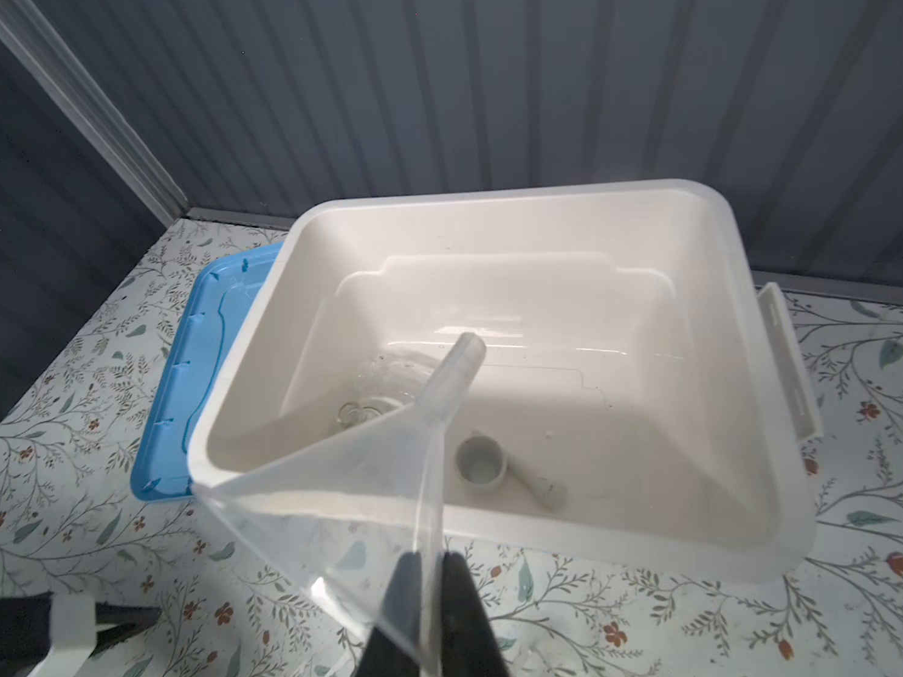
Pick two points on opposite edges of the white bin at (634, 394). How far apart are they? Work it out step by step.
Physical size ≈ 34.9 cm
Opposite edges: (253, 305), (811, 398)
Size in pixels = √((811 − 253)² + (398 − 305)²) = 566 px
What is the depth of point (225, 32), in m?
0.459
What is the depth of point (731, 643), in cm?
28.3
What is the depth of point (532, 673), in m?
0.297
